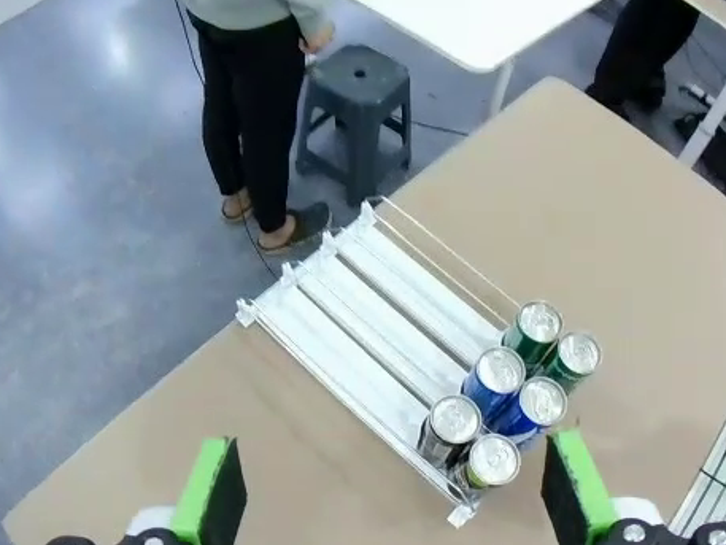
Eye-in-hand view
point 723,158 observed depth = 218.9 cm.
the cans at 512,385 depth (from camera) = 55.6 cm.
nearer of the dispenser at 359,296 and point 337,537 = Point 337,537.
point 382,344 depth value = 71.8 cm.
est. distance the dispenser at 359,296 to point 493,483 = 31.8 cm.
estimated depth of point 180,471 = 62.4 cm.
